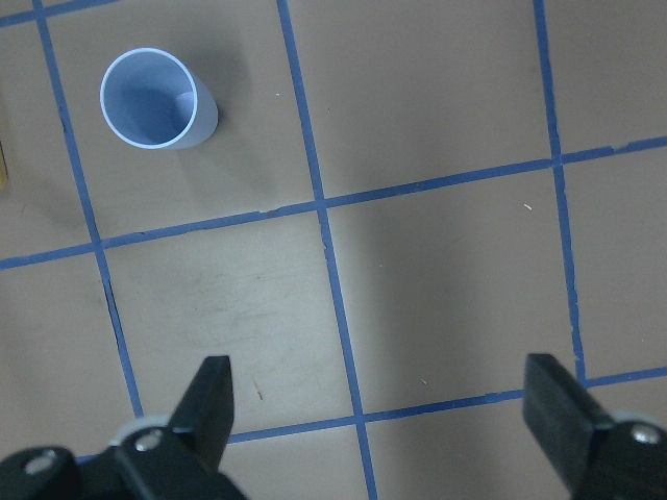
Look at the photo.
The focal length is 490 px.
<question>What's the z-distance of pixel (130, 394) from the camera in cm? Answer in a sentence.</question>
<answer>The depth is 54 cm.</answer>
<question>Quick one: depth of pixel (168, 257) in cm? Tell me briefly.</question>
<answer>Roughly 51 cm.</answer>
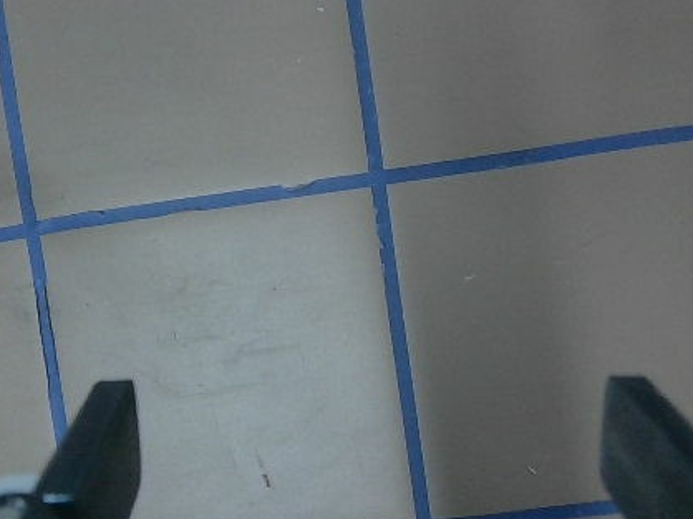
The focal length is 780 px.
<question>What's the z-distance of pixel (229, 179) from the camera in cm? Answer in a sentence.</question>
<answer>The depth is 52 cm.</answer>
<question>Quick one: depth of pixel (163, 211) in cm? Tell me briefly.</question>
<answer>Roughly 52 cm.</answer>
